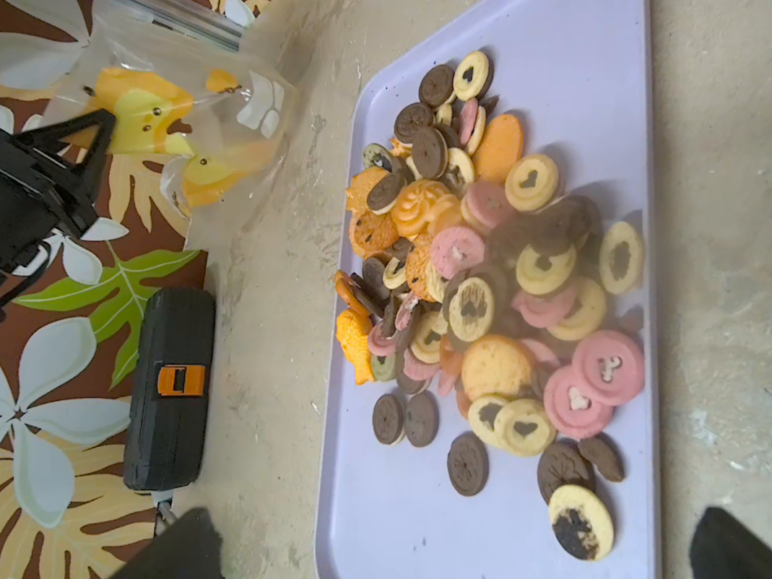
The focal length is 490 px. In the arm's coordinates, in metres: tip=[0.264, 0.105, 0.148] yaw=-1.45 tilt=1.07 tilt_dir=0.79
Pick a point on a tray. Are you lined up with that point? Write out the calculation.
Tray: at (448, 572)
Going straight down, the gripper lands at: (731, 482)
Gap right in the picture ≈ -0.158 m
Gap up in the picture ≈ -0.059 m
Picture right, in the arm's axes = (cos(yaw), sin(yaw)) = (cos(-1.45), sin(-1.45)) = (0.121, -0.993)
Picture up, in the arm's axes = (-sin(yaw), cos(yaw)) = (0.993, 0.121)
Move = gap right × picture right + gap up × picture up = -0.158 × (0.121, -0.993) + (-0.059) × (0.993, 0.121) = (-0.078, 0.150) m
Goal = tip + move = (0.264, 0.105) + (-0.078, 0.150) = (0.186, 0.255) m
Length of the move = √((-0.078)² + 0.150²) = 0.169 m
Lined up (within 0.02 m)? 0.169 ≥ 0.02, so no
